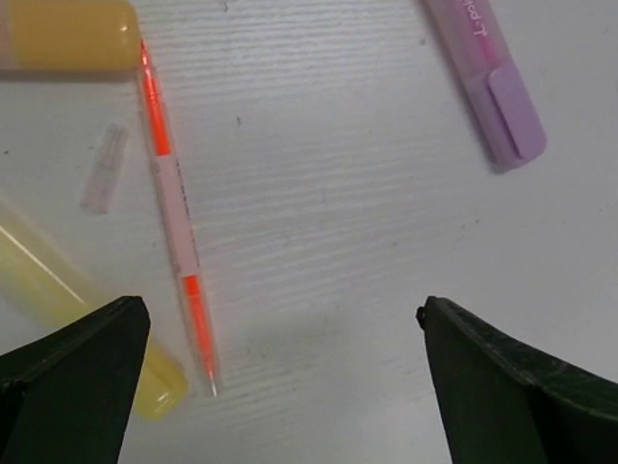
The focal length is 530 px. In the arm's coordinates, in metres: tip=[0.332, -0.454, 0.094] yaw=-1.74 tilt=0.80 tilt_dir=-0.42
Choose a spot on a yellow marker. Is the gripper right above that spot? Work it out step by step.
Yellow marker: pixel (46, 289)
Where the gripper would land: (247, 267)
Error right in the picture ≈ -0.077 m
Error up in the picture ≈ -0.004 m
Picture right, in the arm's axes = (cos(yaw), sin(yaw)) = (cos(-1.74), sin(-1.74)) = (-0.168, -0.986)
Picture up, in the arm's axes = (-sin(yaw), cos(yaw)) = (0.986, -0.168)
Move = error right * picture right + error up * picture up = -0.077 * (-0.168, -0.986) + (-0.004) * (0.986, -0.168) = (0.009, 0.077) m
Target = tip + move = (0.332, -0.454) + (0.009, 0.077) = (0.341, -0.377) m
Distance to move = sqrt(0.009^2 + 0.077^2) = 0.078 m
Lined up (within 0.02 m)? 0.078 >= 0.02, so no
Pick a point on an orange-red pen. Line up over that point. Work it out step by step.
Orange-red pen: pixel (175, 218)
Where the gripper would land: (247, 267)
Error right in the picture ≈ -0.029 m
Error up in the picture ≈ 0.021 m
Picture right, in the arm's axes = (cos(yaw), sin(yaw)) = (cos(-1.74), sin(-1.74)) = (-0.168, -0.986)
Picture up, in the arm's axes = (-sin(yaw), cos(yaw)) = (0.986, -0.168)
Move = error right * picture right + error up * picture up = -0.029 * (-0.168, -0.986) + 0.021 * (0.986, -0.168) = (0.026, 0.025) m
Target = tip + move = (0.332, -0.454) + (0.026, 0.025) = (0.358, -0.429) m
Distance to move = sqrt(0.026^2 + 0.025^2) = 0.036 m
Lined up already (within 0.02 m)? 0.036 >= 0.02, so no
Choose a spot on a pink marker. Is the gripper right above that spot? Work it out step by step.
Pink marker: pixel (476, 41)
Where the gripper would land: (247, 267)
Error right in the picture ≈ 0.095 m
Error up in the picture ≈ 0.092 m
Picture right, in the arm's axes = (cos(yaw), sin(yaw)) = (cos(-1.74), sin(-1.74)) = (-0.168, -0.986)
Picture up, in the arm's axes = (-sin(yaw), cos(yaw)) = (0.986, -0.168)
Move = error right * picture right + error up * picture up = 0.095 * (-0.168, -0.986) + 0.092 * (0.986, -0.168) = (0.075, -0.109) m
Target = tip + move = (0.332, -0.454) + (0.075, -0.109) = (0.407, -0.563) m
Distance to move = sqrt(0.075^2 + (-0.109)^2) = 0.132 m
Lined up (within 0.02 m)? 0.132 >= 0.02, so no
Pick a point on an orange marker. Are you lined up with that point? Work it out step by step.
Orange marker: pixel (6, 34)
Where the gripper would land: (247, 267)
Error right in the picture ≈ -0.083 m
Error up in the picture ≈ 0.085 m
Picture right, in the arm's axes = (cos(yaw), sin(yaw)) = (cos(-1.74), sin(-1.74)) = (-0.168, -0.986)
Picture up, in the arm's axes = (-sin(yaw), cos(yaw)) = (0.986, -0.168)
Move = error right * picture right + error up * picture up = -0.083 * (-0.168, -0.986) + 0.085 * (0.986, -0.168) = (0.098, 0.068) m
Target = tip + move = (0.332, -0.454) + (0.098, 0.068) = (0.430, -0.386) m
Distance to move = sqrt(0.098^2 + 0.068^2) = 0.119 m
Lined up (within 0.02 m)? 0.119 >= 0.02, so no
